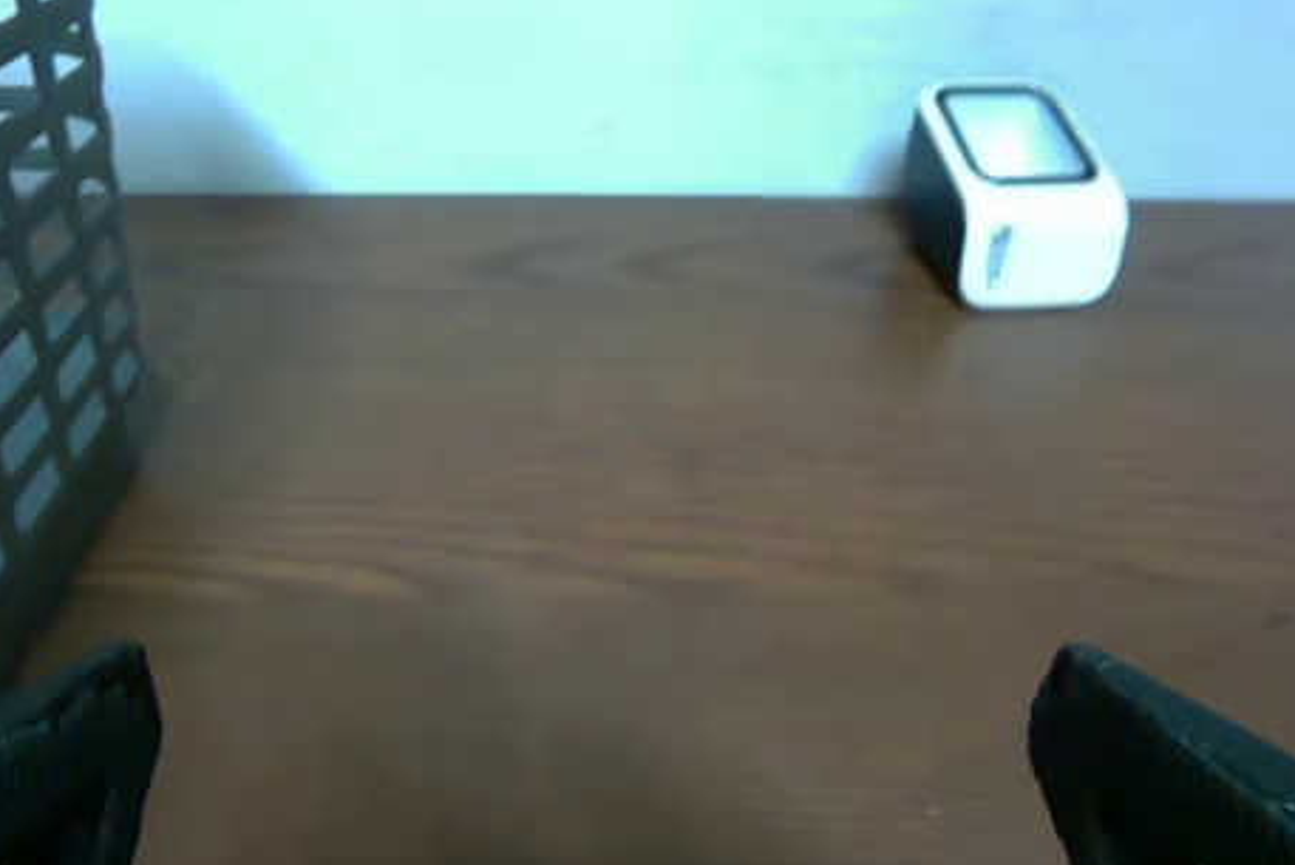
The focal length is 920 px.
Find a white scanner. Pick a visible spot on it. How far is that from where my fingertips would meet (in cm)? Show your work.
Where the fingertips would meet: pixel (577, 696), depth ~ 9.5 cm
White scanner: pixel (1021, 197), depth ~ 44.8 cm
Forward = object depth - fingertip depth = 44.8 - 9.5 = 35.3 cm
Right of the fingertips ~ 21.3 cm
Down from the fingertips ~ -11.9 cm
Distance = sqrt(forward**2 + right**2 + down**2) = sqrt(35.3**2 + 21.3**2 + (-11.9)**2) = 42.9 cm
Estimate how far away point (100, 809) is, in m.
0.089
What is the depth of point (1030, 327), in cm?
46.5
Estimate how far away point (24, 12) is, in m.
0.258
